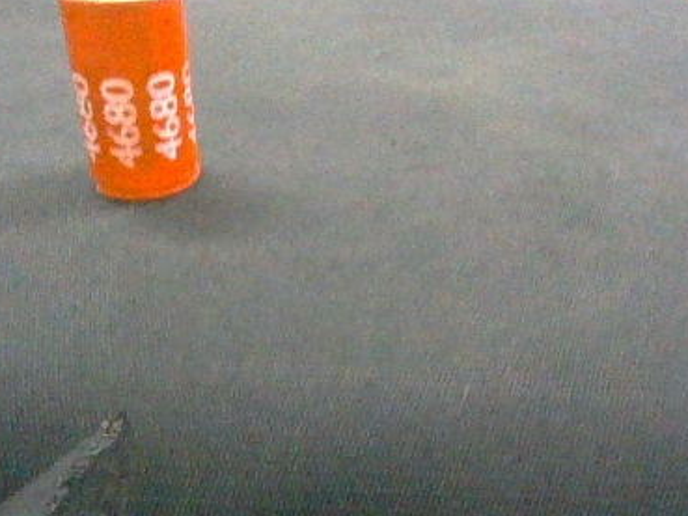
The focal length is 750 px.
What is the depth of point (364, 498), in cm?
21.4
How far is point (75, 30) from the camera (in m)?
0.277
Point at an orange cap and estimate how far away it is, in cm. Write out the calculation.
Position in the image: (123, 19)
Opposite edges: (77, 95), (189, 74)
Size in the image = sqrt((189 - 77)^2 + (95 - 74)^2) = 114 px
Real size ≈ 4.4 cm
Distance = focal length * real size / size in the image = 750 * 4.4 / 114 = 28.9 cm
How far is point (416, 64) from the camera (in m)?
0.512
